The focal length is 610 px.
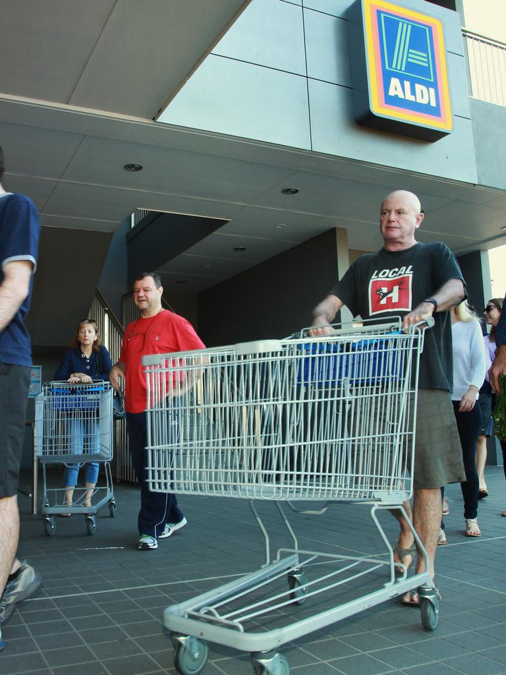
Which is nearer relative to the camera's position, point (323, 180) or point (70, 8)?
point (70, 8)

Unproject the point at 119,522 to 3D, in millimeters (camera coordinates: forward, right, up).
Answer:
(5719, -1244, -1723)

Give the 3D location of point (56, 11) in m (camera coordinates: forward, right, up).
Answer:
(4.43, -1.42, 2.35)

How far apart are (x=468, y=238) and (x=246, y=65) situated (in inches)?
226

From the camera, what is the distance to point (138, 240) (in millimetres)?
12914

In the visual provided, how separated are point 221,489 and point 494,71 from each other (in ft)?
30.3

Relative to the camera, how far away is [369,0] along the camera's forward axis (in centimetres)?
745

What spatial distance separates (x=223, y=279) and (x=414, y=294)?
993cm

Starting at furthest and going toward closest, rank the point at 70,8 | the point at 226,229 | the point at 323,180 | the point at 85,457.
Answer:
1. the point at 226,229
2. the point at 323,180
3. the point at 85,457
4. the point at 70,8

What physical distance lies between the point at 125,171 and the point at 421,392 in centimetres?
526

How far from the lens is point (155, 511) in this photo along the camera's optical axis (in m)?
4.48

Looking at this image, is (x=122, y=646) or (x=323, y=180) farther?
(x=323, y=180)

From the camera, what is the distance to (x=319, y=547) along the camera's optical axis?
431 centimetres

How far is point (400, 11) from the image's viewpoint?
7.66 metres

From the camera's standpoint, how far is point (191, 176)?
24.4 ft

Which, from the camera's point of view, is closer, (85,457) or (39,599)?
(39,599)

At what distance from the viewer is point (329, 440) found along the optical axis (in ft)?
7.68

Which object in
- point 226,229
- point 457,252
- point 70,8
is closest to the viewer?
point 70,8

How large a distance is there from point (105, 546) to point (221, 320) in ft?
28.4

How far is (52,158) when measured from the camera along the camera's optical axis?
21.9 feet

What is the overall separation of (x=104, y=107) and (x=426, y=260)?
385cm

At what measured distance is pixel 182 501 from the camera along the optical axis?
21.9 ft

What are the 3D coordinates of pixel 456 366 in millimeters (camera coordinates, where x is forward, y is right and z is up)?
(4973, 1648, -232)
